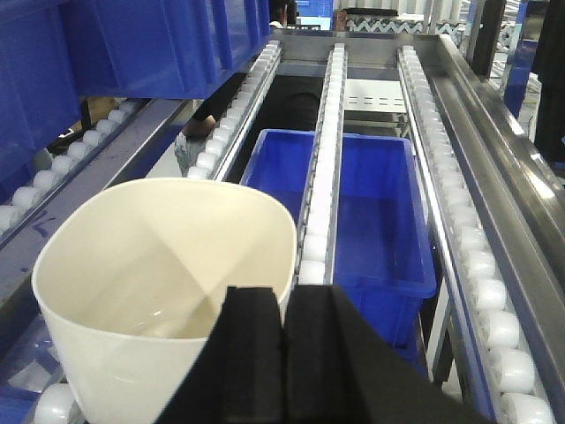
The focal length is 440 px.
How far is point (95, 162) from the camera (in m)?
0.472
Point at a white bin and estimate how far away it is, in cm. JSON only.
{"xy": [169, 266], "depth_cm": 31.7}
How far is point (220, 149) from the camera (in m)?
0.568
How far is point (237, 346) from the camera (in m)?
0.090
